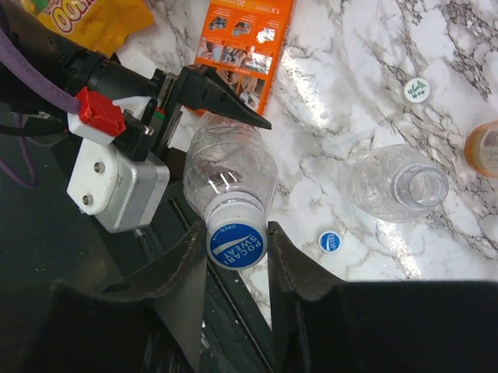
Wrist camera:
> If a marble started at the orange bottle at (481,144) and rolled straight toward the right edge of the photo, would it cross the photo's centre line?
No.
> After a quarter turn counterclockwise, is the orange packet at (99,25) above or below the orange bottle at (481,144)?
Below.
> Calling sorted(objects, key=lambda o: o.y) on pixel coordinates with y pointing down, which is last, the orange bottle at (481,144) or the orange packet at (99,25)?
The orange bottle.
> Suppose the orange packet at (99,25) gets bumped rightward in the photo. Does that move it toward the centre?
Yes.
